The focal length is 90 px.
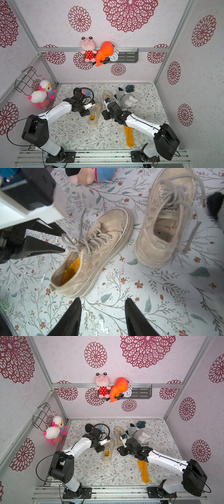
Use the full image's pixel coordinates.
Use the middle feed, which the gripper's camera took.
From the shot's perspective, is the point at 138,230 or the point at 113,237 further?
the point at 138,230

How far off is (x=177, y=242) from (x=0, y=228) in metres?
0.262

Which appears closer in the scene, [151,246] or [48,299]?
[151,246]

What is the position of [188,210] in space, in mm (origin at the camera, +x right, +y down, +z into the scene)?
(138, -70, 184)

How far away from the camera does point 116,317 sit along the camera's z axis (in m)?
0.216

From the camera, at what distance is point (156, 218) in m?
0.187

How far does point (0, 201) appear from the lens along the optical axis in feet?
0.238

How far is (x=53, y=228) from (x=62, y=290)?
11.9cm

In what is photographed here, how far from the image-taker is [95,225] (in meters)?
0.240

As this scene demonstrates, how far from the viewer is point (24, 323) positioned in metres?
0.251

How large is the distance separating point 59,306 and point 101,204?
317 mm

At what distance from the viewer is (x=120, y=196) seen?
1.019 ft

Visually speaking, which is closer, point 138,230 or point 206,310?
point 206,310

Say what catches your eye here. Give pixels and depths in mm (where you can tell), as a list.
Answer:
- white tabletop (129, 295)
- beige lace shoe (97, 249)
- orange insole (70, 269): 213 mm

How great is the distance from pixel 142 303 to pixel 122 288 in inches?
1.93

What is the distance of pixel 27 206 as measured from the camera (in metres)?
0.086

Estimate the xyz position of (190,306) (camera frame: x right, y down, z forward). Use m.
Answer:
(0.150, 0.097, 0.199)

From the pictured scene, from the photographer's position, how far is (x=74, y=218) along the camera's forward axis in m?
0.325
